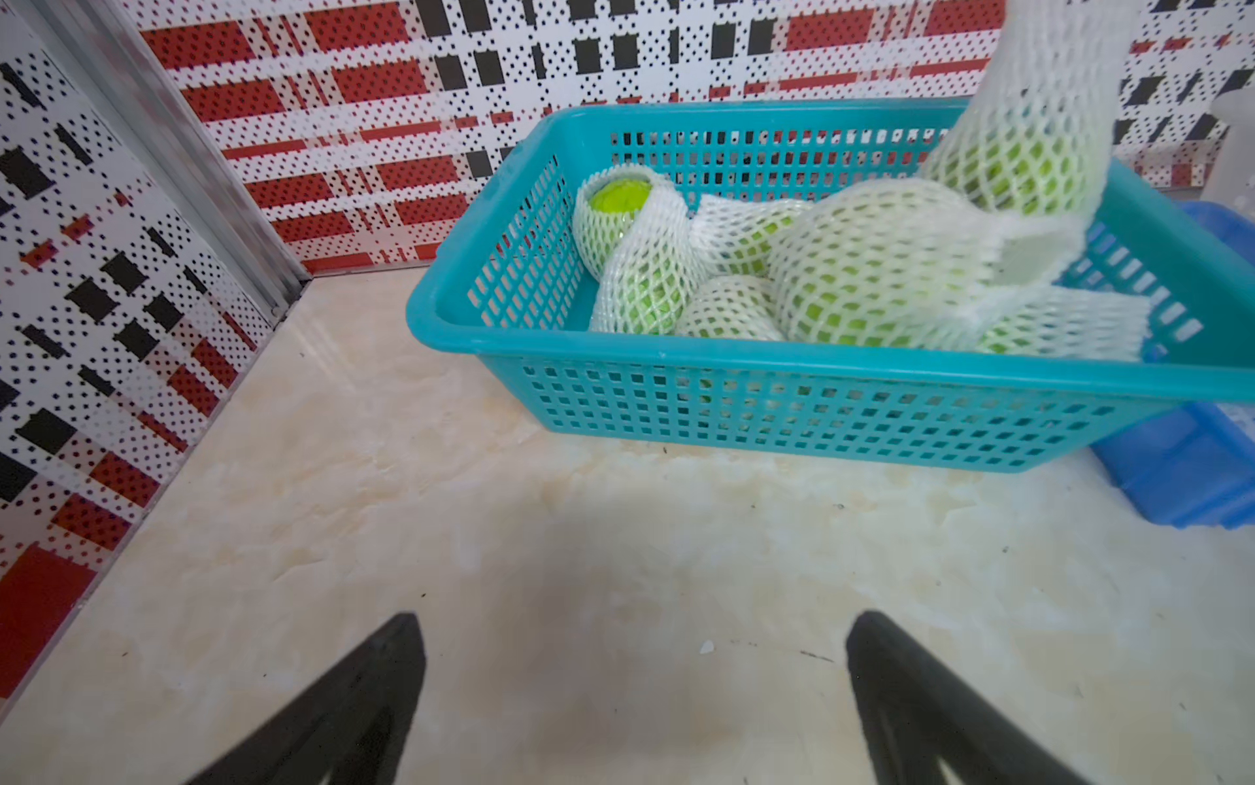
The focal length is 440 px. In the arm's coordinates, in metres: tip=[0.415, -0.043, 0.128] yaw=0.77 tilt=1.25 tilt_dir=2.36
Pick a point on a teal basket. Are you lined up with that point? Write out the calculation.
Teal basket: pixel (991, 413)
Where the gripper would land, going straight down: (657, 740)
Gap right in the image: about 0.149 m
Gap up in the image: about 0.094 m
Image right, in the arm's axes = (cos(yaw), sin(yaw)) = (cos(0.77), sin(0.77)) = (0.718, 0.696)
Image up, in the arm's axes = (-sin(yaw), cos(yaw)) = (-0.696, 0.718)
Move = gap right * image right + gap up * image up = 0.149 * (0.718, 0.696) + 0.094 * (-0.696, 0.718) = (0.042, 0.171) m
New position = tip + move = (0.415, -0.043) + (0.042, 0.171) = (0.457, 0.128) m
Distance to move = sqrt(0.042^2 + 0.171^2) = 0.176 m
Lined up (within 0.02 m)? 0.176 >= 0.02, so no
